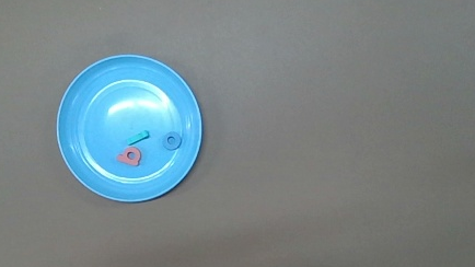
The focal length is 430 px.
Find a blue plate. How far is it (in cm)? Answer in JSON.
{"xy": [127, 95], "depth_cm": 58.9}
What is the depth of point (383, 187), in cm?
59.2
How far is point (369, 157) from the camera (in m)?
0.59
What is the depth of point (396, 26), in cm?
56.5
